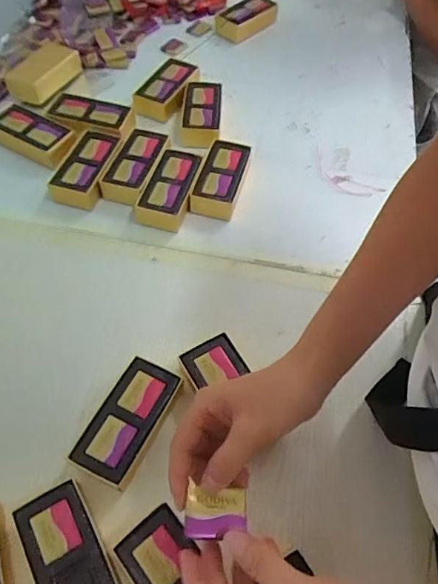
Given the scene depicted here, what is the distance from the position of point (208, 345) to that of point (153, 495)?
14.9 centimetres

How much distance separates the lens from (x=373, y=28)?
0.85m

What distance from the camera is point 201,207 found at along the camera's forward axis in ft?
1.86

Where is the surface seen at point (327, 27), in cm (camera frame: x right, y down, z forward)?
(20.3, -49.4, 85.3)

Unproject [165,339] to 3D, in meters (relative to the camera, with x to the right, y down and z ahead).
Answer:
(-0.058, 0.052, 0.483)

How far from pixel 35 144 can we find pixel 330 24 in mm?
605

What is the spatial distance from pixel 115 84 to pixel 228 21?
24.6cm

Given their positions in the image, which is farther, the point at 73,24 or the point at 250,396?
the point at 73,24

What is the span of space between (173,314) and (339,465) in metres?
0.23

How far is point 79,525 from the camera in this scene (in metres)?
0.36

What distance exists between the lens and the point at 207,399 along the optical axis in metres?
0.29

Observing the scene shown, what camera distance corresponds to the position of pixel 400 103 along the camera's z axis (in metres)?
0.72

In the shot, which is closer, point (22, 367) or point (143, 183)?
point (22, 367)

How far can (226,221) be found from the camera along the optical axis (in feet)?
1.88

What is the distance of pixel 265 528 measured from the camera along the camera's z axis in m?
0.39

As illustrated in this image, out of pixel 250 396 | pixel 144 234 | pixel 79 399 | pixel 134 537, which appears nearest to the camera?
pixel 250 396

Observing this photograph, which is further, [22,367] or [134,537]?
[22,367]

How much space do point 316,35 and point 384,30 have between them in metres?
0.13

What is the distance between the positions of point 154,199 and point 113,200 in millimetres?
70

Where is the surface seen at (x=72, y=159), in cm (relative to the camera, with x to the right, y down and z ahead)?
(-19.7, -17.7, 60.5)

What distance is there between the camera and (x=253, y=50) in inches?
31.33

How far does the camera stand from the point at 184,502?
0.921 feet

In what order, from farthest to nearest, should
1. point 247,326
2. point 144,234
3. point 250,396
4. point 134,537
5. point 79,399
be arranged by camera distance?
point 144,234, point 247,326, point 79,399, point 134,537, point 250,396
